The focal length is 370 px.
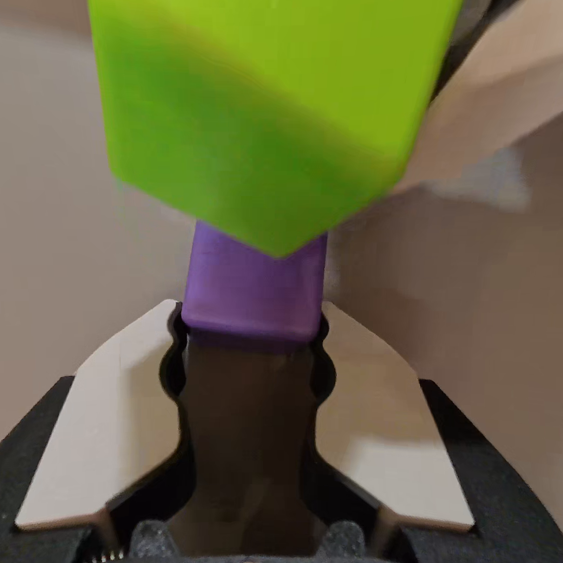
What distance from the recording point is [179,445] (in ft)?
0.224

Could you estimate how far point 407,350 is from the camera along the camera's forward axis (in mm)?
160

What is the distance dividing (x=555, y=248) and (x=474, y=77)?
170mm

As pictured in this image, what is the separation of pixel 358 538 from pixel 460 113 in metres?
0.066

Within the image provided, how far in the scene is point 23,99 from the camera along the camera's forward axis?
16.6 cm

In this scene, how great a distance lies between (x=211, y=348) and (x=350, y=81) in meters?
0.114

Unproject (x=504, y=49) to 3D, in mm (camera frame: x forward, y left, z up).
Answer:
(58, -30, 30)

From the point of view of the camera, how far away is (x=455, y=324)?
169 mm

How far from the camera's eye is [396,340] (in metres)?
0.161

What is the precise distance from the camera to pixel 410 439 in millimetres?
74

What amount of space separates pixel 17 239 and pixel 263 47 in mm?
143

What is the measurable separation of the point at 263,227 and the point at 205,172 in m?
0.016

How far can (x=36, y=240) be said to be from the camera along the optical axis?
14.6 cm

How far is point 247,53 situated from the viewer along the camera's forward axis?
1.78 inches

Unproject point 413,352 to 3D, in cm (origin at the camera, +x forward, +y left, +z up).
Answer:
(16.1, -5.5, -3.2)

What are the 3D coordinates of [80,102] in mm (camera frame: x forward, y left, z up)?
(171, 89, 76)

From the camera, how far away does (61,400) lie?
0.078 metres
